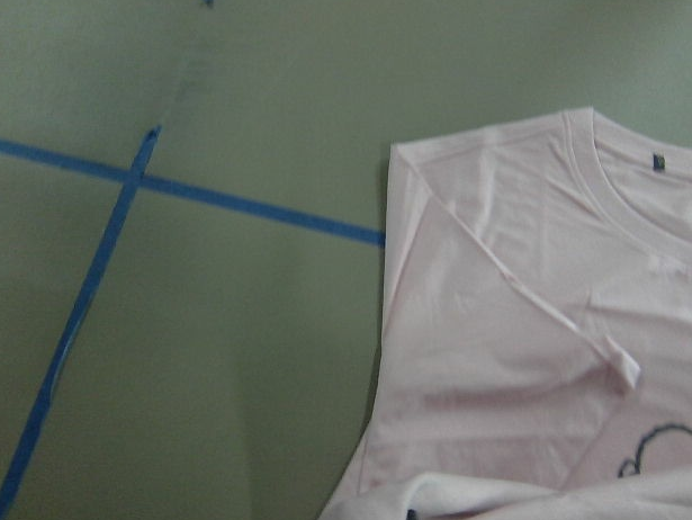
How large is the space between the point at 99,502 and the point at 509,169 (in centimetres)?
32.8

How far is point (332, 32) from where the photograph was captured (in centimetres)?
39.6

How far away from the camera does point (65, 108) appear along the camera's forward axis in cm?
36.9

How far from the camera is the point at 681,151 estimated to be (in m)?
0.37

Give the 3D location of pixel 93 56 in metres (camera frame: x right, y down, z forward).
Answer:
(-0.184, -0.148, 0.382)

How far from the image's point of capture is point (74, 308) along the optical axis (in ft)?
1.07

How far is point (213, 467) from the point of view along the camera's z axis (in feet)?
0.98

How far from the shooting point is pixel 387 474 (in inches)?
11.81

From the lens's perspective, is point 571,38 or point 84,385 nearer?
point 84,385

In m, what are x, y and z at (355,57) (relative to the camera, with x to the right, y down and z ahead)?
(0.007, -0.150, 0.389)

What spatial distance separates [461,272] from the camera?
337 millimetres

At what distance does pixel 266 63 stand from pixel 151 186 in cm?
12.3

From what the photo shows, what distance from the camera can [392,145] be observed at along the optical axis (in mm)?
366

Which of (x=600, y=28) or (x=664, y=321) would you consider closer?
(x=664, y=321)

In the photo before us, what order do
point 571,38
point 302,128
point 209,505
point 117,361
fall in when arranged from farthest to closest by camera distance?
point 571,38 > point 302,128 > point 117,361 > point 209,505

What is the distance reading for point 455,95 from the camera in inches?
15.07

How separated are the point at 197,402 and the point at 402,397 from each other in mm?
122

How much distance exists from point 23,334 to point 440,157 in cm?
29.1

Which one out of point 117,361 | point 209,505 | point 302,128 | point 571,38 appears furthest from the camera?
point 571,38

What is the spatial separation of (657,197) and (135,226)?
35.5 centimetres

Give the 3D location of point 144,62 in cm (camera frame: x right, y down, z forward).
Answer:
(-14.7, -14.4, 38.2)

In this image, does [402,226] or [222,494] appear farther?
[402,226]
